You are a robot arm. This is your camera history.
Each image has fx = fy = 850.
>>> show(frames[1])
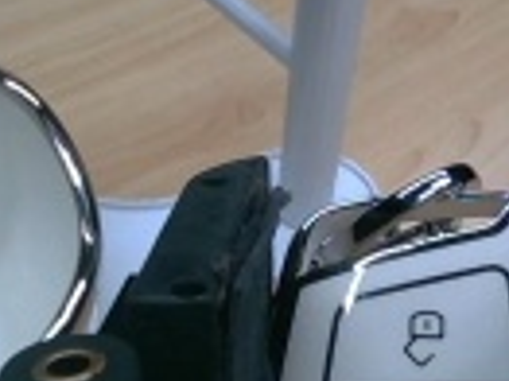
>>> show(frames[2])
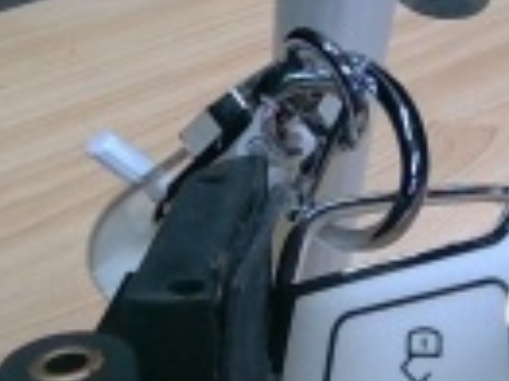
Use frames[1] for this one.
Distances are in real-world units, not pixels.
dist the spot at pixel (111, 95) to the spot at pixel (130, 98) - 0.3 inches
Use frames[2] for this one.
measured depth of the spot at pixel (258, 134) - 4.3 inches
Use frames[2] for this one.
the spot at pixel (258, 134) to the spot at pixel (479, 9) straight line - 12.5 inches
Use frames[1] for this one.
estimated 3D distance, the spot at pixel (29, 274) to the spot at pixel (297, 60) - 4.1 inches
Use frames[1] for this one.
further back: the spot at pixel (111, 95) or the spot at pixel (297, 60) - the spot at pixel (111, 95)
